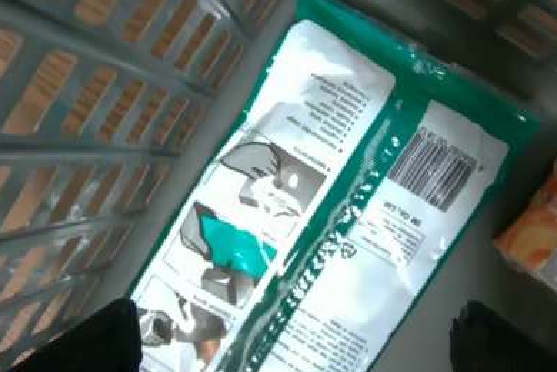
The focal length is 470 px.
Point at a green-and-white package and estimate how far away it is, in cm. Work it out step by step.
Location: (372, 146)
Edges: (196, 185), (408, 309)
Apparent span = sqrt((408 - 196)^2 + (309 - 185)^2) = 246 px
True span ≈ 13.1 cm
Depth = focal length * true span / apparent span = 470 * 13.1 / 246 = 25.0 cm
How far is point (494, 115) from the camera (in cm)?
23.4
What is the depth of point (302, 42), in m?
0.23
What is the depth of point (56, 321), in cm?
23.3
